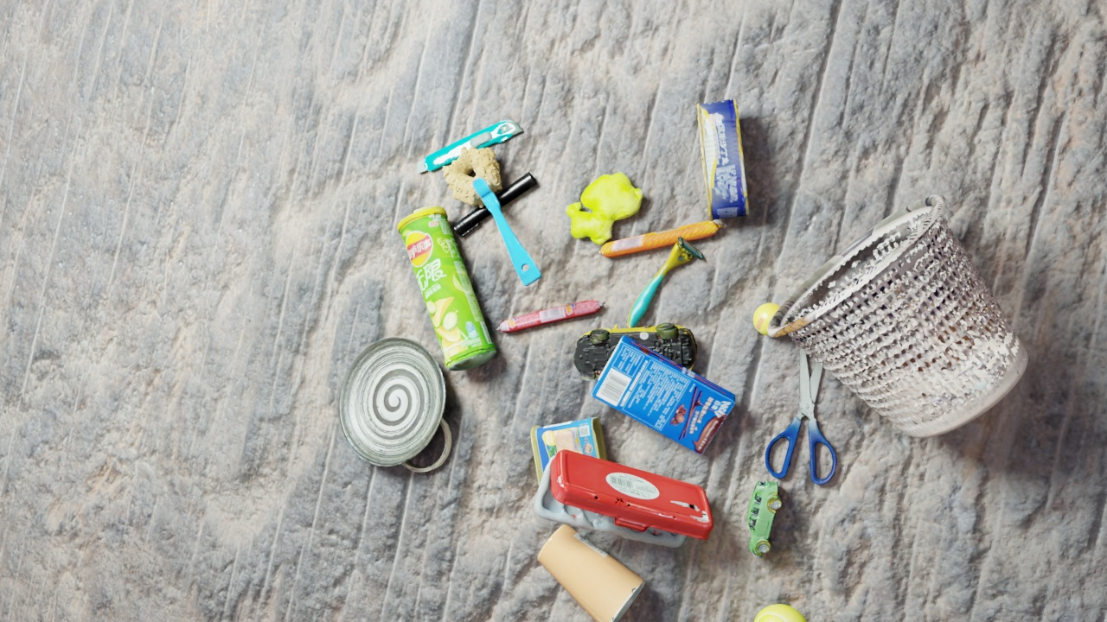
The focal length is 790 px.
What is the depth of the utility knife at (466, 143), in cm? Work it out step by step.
Opposite edges: (419, 168), (519, 125)
True size across the view ≈ 15.3 cm
Size in the image = √((519 − 419)² + (168 − 125)²) = 109 px
Distance = focal length × true size ÷ size in the image = 790 × 15.3 ÷ 109 = 110.9 cm
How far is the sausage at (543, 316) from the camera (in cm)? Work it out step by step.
Opposite edges: (497, 328), (601, 303)
True size across the view ≈ 14.3 cm
Size in the image = √((601 − 497)² + (328 − 303)²) = 107 px
Distance = focal length × true size ÷ size in the image = 790 × 14.3 ÷ 107 = 105.6 cm
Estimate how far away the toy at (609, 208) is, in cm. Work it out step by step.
Opposite edges: (572, 236), (630, 180)
True size across the view ≈ 10.6 cm
Size in the image = √((630 − 572)² + (236 − 180)²) = 81 px
Distance = focal length × true size ÷ size in the image = 790 × 10.6 ÷ 81 = 103.4 cm
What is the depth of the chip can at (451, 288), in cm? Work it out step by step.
Opposite edges: (419, 208), (475, 367)
True size across the view ≈ 22.8 cm
Size in the image = √((475 − 419)² + (367 − 208)²) = 169 px
Distance = focal length × true size ÷ size in the image = 790 × 22.8 ÷ 169 = 106.6 cm
